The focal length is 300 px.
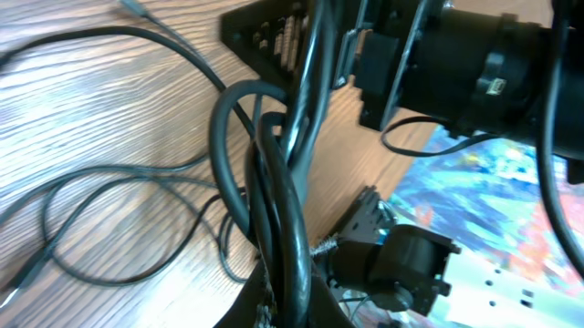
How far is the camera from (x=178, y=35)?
32.4 centimetres

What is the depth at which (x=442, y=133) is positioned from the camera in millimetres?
762

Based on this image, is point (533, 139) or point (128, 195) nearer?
point (533, 139)

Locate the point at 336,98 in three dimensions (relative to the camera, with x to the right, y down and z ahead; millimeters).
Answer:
(71, -108, 488)

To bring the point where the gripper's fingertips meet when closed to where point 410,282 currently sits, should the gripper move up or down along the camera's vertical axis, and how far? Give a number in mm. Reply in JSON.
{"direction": "down", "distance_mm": 82}

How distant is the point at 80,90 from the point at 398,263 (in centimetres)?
34.2

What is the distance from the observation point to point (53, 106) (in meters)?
0.246

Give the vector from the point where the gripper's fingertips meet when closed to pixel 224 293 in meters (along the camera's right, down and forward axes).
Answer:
(-0.075, 0.109, 0.231)

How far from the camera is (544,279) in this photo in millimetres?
875

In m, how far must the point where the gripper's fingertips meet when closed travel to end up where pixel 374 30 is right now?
0.108

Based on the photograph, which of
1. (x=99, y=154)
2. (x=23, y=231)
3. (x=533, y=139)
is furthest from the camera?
(x=99, y=154)

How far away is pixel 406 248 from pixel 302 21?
0.259 metres

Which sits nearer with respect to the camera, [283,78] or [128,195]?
[283,78]

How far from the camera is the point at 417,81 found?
5.92 inches

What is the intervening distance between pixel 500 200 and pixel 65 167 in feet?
3.349

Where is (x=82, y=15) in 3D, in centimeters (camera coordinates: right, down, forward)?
(-19.1, -13.6, 26.7)

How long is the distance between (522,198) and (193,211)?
0.912 metres

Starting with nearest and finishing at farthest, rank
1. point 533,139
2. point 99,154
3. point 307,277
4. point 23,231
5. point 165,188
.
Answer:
point 307,277 → point 533,139 → point 23,231 → point 99,154 → point 165,188

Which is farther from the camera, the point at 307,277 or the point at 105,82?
the point at 105,82

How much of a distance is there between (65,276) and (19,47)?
7.42 inches

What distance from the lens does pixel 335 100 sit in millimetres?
485

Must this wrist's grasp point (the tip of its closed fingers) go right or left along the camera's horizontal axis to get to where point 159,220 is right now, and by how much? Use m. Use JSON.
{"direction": "left", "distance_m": 0.131}

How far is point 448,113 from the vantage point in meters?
0.154

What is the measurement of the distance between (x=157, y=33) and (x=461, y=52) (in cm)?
29.2

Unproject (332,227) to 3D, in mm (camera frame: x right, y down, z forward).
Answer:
(60, 95, 451)

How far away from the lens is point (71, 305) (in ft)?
0.787

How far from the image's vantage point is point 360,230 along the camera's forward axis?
46.3 cm
